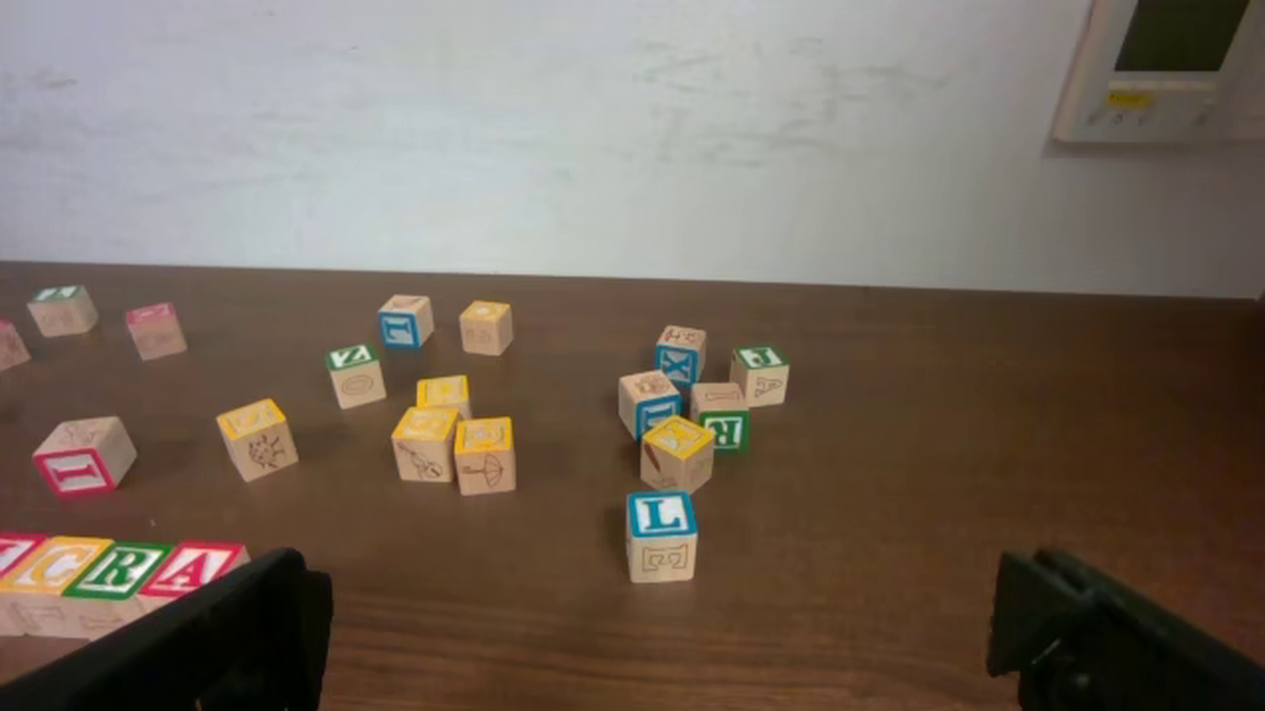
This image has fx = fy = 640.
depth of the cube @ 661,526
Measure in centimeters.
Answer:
29.5 centimeters
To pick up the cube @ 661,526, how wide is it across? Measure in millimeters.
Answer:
32 millimeters
